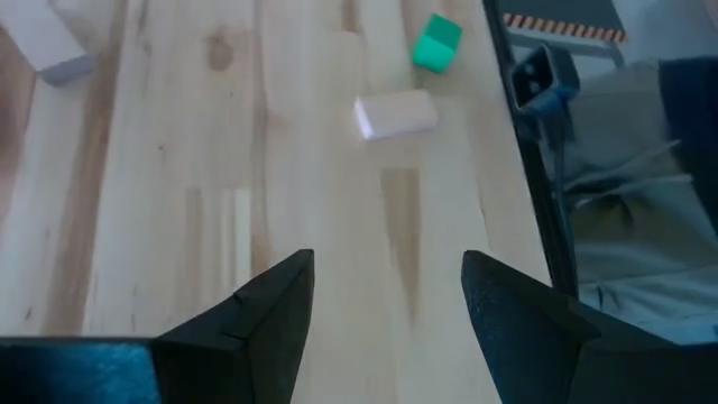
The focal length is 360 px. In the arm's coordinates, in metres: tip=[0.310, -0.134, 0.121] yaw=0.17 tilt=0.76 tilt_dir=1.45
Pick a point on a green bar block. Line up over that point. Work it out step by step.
Green bar block: pixel (438, 44)
Spot straight below the gripper: (323, 310)
Offset right in the image ~ 0.082 m
Offset up in the image ~ 0.209 m
Image right, in the arm's axes = (cos(yaw), sin(yaw)) = (cos(0.17), sin(0.17)) = (0.986, 0.169)
Image up, in the arm's axes = (-sin(yaw), cos(yaw)) = (-0.169, 0.986)
Move = offset right * image right + offset up * image up = 0.082 * (0.986, 0.169) + 0.209 * (-0.169, 0.986) = (0.046, 0.220) m
New position = tip + move = (0.310, -0.134) + (0.046, 0.220) = (0.356, 0.086) m
Distance to move = sqrt(0.046**2 + 0.220**2) = 0.225 m
Already lined up (within 0.02 m)? 0.225 >= 0.02, so no
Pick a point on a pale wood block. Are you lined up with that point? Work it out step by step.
Pale wood block: pixel (56, 55)
Spot straight below the gripper: (323, 310)
Offset right in the image ~ -0.176 m
Offset up in the image ~ 0.145 m
Image right, in the arm's axes = (cos(yaw), sin(yaw)) = (cos(0.17), sin(0.17)) = (0.986, 0.169)
Image up, in the arm's axes = (-sin(yaw), cos(yaw)) = (-0.169, 0.986)
Move = offset right * image right + offset up * image up = -0.176 * (0.986, 0.169) + 0.145 * (-0.169, 0.986) = (-0.198, 0.113) m
New position = tip + move = (0.310, -0.134) + (-0.198, 0.113) = (0.112, -0.021) m
Distance to move = sqrt((-0.198)**2 + 0.113**2) = 0.228 m
Lined up (within 0.02 m)? 0.228 >= 0.02, so no
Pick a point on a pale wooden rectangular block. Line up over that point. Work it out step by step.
Pale wooden rectangular block: pixel (395, 113)
Spot straight below the gripper: (323, 310)
Offset right in the image ~ 0.051 m
Offset up in the image ~ 0.153 m
Image right, in the arm's axes = (cos(yaw), sin(yaw)) = (cos(0.17), sin(0.17)) = (0.986, 0.169)
Image up, in the arm's axes = (-sin(yaw), cos(yaw)) = (-0.169, 0.986)
Move = offset right * image right + offset up * image up = 0.051 * (0.986, 0.169) + 0.153 * (-0.169, 0.986) = (0.024, 0.159) m
New position = tip + move = (0.310, -0.134) + (0.024, 0.159) = (0.334, 0.025) m
Distance to move = sqrt(0.024**2 + 0.159**2) = 0.161 m
Already lined up (within 0.02 m)? 0.161 >= 0.02, so no
